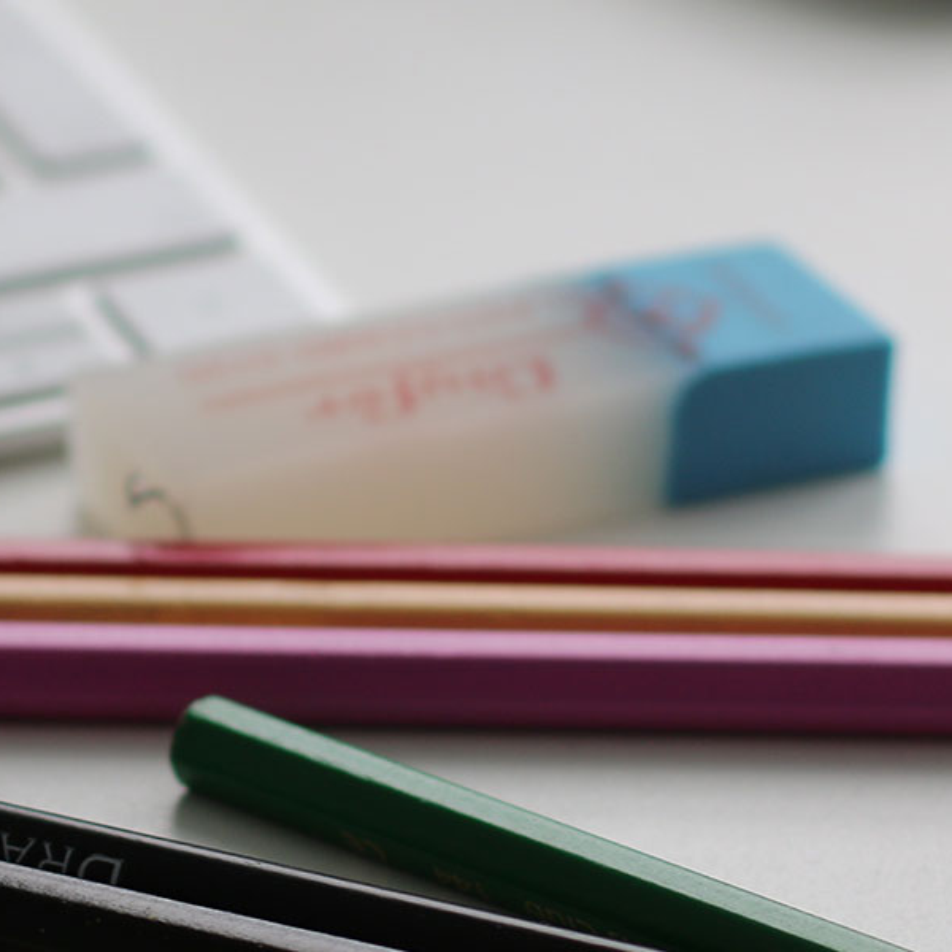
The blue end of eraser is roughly 2 cm across.
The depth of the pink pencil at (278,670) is 28 cm.
